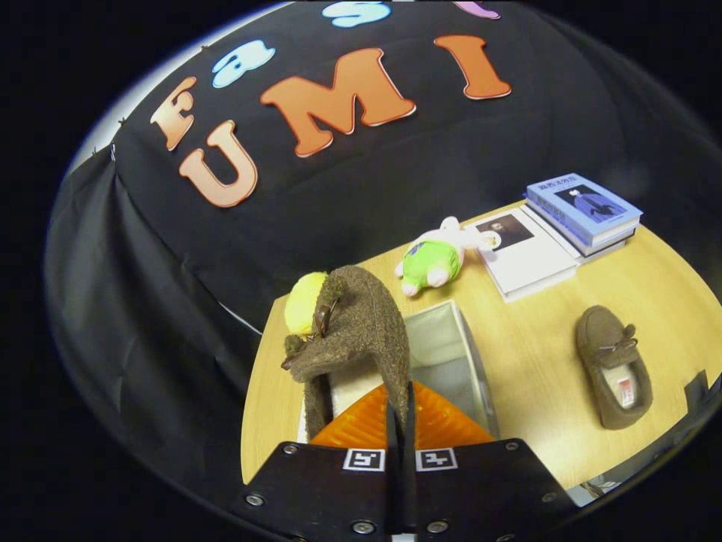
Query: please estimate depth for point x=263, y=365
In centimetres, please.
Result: 62.6 cm
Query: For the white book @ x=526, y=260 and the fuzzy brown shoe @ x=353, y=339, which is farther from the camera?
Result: the white book
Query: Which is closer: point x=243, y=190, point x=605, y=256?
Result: point x=605, y=256
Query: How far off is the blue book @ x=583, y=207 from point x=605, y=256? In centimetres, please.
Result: 12.9 cm
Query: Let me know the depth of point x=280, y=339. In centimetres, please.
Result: 67.9 cm
